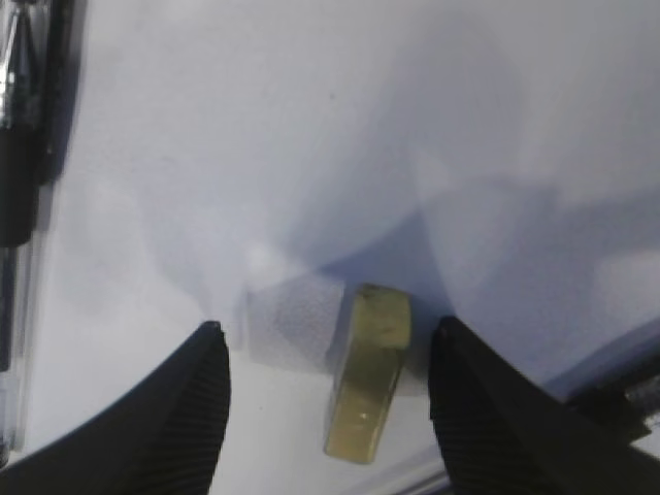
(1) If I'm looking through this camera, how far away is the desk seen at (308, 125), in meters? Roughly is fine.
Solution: 0.11 metres
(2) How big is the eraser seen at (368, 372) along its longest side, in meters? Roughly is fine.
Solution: 0.04 metres
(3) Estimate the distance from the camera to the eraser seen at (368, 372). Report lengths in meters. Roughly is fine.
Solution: 0.10 metres
